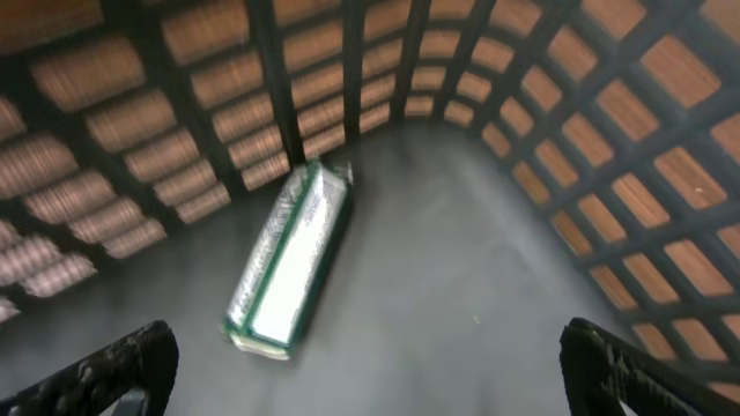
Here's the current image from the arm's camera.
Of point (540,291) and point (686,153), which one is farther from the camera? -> Point (540,291).
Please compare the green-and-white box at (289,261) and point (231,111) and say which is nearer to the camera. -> Point (231,111).
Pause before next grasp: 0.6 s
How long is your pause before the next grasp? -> 0.6 s
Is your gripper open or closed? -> Open
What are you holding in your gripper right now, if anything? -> Nothing
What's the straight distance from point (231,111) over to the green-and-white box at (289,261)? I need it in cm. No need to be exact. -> Approximately 8 centimetres.
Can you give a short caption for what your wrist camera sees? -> Small box inside a dark slatted basket
